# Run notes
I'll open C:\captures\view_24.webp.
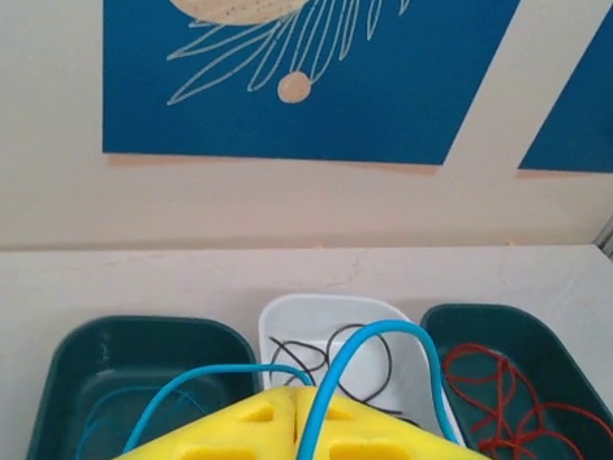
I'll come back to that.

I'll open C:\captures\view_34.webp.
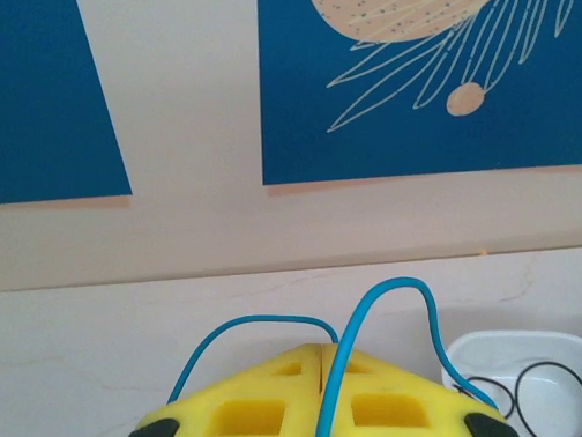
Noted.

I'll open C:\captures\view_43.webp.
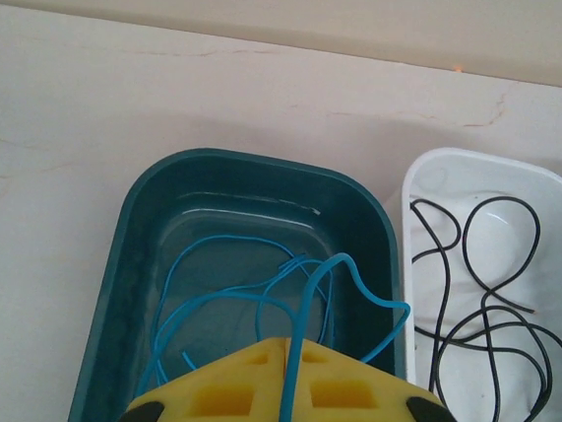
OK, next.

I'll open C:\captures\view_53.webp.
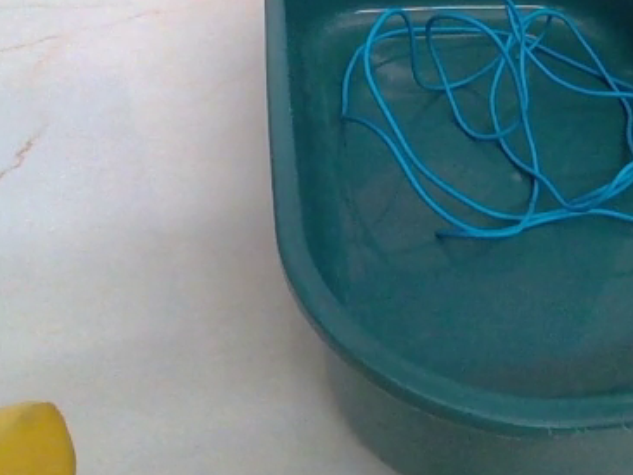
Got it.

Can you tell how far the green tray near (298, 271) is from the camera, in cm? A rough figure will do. 13
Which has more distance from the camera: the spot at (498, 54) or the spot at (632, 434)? spot at (498, 54)
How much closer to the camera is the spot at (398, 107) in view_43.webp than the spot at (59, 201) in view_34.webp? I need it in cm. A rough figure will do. 6
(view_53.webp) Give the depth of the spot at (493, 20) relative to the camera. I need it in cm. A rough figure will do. 30
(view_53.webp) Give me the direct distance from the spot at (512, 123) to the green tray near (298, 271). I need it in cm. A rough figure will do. 16
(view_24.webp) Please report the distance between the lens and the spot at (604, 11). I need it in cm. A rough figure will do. 58
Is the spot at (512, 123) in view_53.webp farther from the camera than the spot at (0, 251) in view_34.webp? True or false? False.
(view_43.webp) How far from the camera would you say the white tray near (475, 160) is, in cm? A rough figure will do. 29
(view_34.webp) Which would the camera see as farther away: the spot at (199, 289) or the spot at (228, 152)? spot at (199, 289)
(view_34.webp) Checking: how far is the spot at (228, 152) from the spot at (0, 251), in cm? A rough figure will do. 26
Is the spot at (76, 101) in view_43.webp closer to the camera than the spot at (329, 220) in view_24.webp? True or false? True.
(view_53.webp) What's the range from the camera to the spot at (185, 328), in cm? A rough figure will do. 20
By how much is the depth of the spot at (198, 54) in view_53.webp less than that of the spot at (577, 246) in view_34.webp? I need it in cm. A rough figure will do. 29
